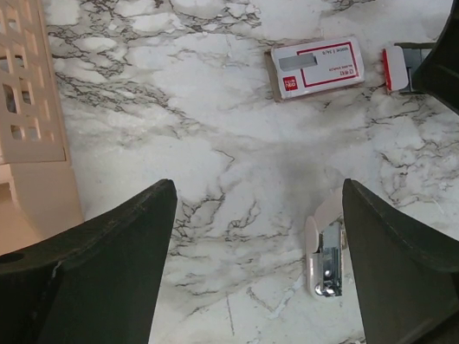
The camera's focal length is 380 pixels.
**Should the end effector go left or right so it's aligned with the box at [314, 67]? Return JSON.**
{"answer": "right"}

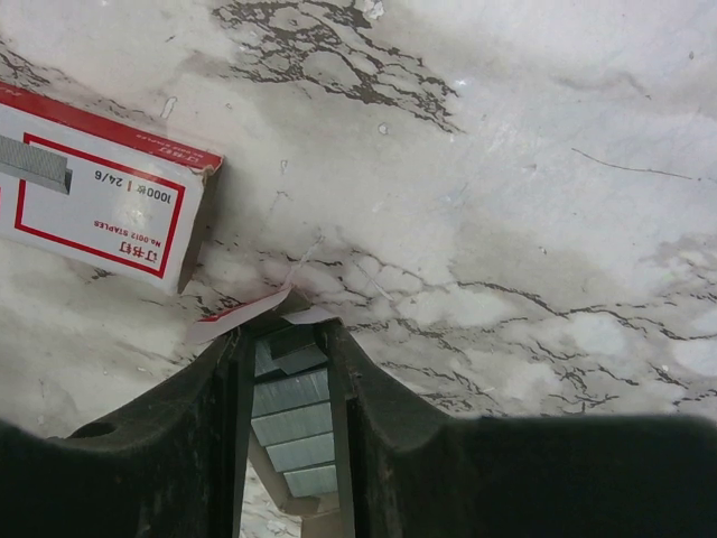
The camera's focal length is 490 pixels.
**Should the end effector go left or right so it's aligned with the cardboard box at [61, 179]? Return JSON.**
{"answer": "left"}

